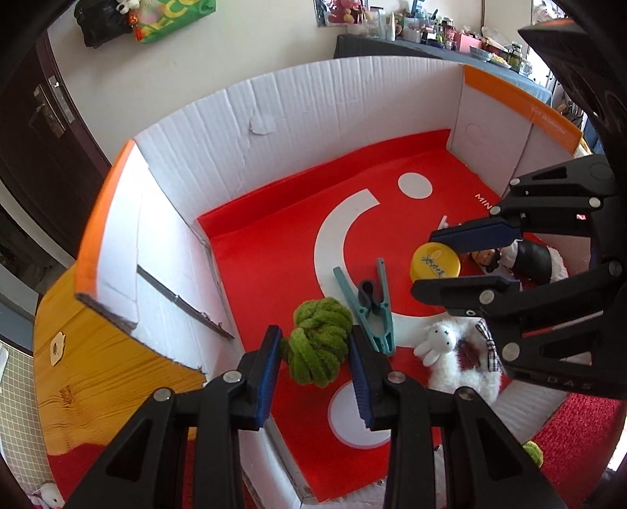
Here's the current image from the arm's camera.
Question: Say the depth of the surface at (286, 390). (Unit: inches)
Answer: Approximately 4.6 in.

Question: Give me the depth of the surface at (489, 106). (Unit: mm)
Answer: Approximately 120 mm.

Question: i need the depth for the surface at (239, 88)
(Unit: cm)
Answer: Approximately 10.2 cm.

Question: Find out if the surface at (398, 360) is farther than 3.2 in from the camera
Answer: Yes.

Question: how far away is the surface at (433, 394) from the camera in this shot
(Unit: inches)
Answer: Approximately 2.7 in.

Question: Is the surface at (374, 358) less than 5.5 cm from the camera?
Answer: No.

